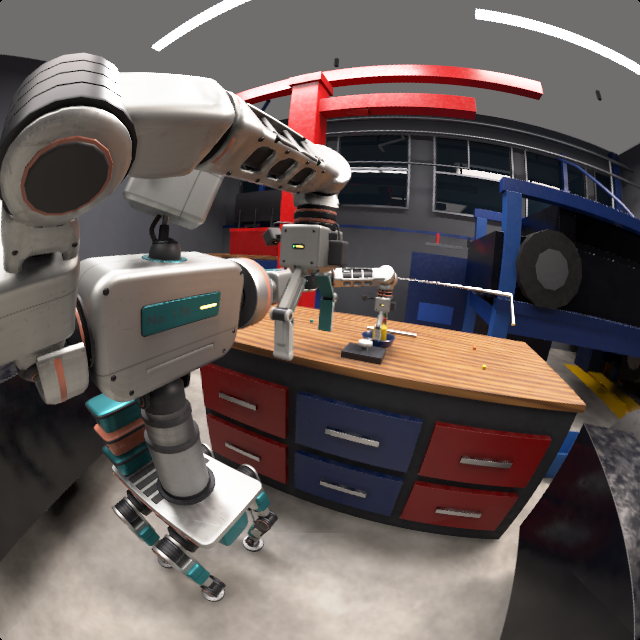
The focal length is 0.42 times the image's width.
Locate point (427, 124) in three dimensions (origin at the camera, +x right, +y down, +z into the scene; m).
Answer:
(2.186, -3.976, 4.223)

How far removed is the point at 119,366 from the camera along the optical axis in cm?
37.4

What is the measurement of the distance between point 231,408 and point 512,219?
93.00 inches

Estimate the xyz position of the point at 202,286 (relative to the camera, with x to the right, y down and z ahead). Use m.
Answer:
(-0.243, -0.069, 0.524)

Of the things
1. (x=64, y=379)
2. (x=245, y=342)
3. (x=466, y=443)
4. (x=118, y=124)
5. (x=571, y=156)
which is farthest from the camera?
(x=571, y=156)

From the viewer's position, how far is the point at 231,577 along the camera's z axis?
73.1 centimetres

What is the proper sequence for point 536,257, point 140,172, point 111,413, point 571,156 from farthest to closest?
1. point 571,156
2. point 536,257
3. point 111,413
4. point 140,172

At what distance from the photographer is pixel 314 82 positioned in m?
2.190

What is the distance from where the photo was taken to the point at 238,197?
5.774m

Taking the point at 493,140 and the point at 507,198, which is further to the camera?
the point at 493,140

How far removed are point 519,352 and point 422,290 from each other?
288.2 cm

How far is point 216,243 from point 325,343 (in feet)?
20.072

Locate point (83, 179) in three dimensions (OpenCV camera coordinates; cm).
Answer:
(-13.5, -8.0, 9.8)

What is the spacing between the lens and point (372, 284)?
1108mm

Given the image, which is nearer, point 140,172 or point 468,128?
point 140,172

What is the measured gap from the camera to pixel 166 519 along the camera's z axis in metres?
0.527

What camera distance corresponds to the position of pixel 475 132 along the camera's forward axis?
12.761ft

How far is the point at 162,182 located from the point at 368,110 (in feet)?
9.024

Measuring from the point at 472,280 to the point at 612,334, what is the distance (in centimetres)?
169.0

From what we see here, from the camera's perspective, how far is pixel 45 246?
0.122m

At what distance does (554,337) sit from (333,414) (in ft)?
6.853

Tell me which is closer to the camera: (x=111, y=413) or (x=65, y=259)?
(x=65, y=259)

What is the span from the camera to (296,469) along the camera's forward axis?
116.0 cm
